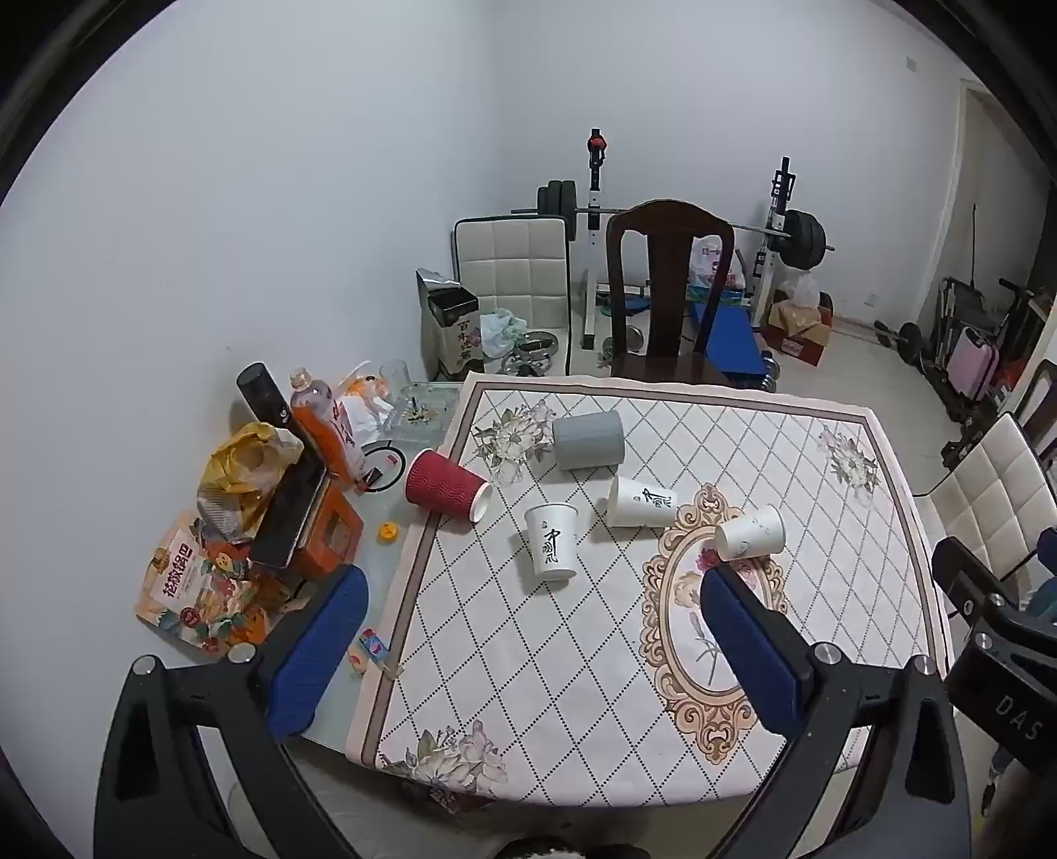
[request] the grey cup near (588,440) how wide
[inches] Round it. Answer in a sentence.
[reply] The breadth of the grey cup near (588,440) is about 4in.
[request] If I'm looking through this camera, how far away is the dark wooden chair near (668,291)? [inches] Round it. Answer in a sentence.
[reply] Seen from the camera, the dark wooden chair near (668,291) lies at a depth of 49in.
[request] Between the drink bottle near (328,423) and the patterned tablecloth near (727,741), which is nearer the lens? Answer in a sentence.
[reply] Measured from the camera, the closer of the patterned tablecloth near (727,741) and the drink bottle near (328,423) is the patterned tablecloth.
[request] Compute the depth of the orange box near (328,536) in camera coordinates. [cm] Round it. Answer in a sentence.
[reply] The orange box near (328,536) has a depth from the camera of 51cm.
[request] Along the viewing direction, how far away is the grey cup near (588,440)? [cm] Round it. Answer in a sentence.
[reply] From the viewpoint of this photo, the grey cup near (588,440) is 61cm away.
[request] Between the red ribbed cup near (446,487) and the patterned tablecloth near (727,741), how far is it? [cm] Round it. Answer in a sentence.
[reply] The patterned tablecloth near (727,741) and the red ribbed cup near (446,487) sit about 52cm from each other.
